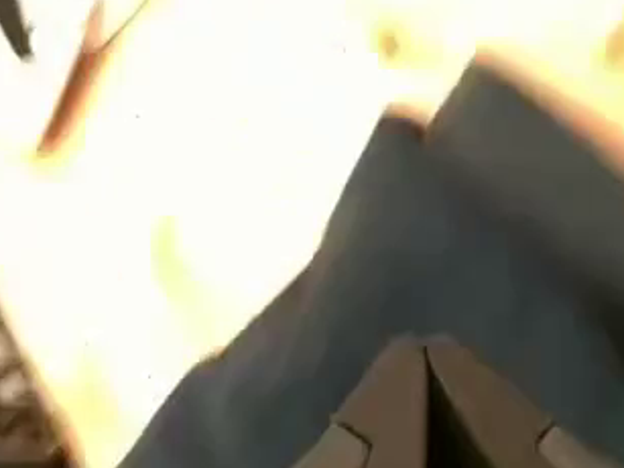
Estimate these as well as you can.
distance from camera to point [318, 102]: 35.6 cm
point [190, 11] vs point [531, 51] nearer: Point [531, 51]
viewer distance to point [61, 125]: 50.9 cm
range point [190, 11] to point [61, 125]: 13.5 cm
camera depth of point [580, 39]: 27.2 cm
